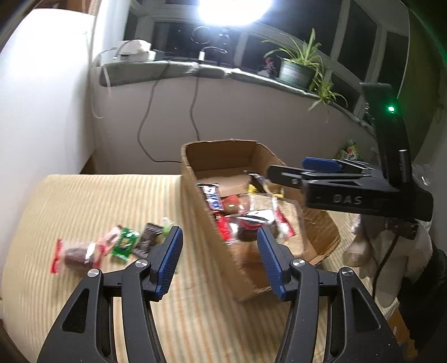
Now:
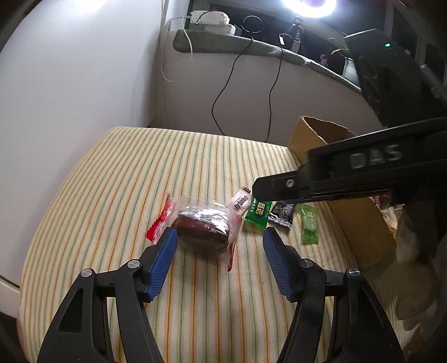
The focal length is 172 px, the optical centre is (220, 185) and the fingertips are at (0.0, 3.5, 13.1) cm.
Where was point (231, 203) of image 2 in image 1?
[103, 240]
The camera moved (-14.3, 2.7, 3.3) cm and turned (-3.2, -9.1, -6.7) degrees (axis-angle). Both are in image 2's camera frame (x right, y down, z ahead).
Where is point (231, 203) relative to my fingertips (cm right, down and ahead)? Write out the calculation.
Same point in image 1: (103, 240)
Lens distortion: too large to triangulate
Depth by eye: about 17.8 cm
Right of the camera = (x - centre x) * depth / focal length = (231 - 220) * 17.8 / 172 = 1.1 cm
Down from the camera = (y - centre y) * depth / focal length = (203 - 185) * 17.8 / 172 = 1.9 cm
From the fingertips = (right, down, depth) - fingertips = (1.1, 1.9, 17.8) - (0.0, 3.5, 13.1) = (1.1, -1.6, 4.7) cm
Between the fingers? no
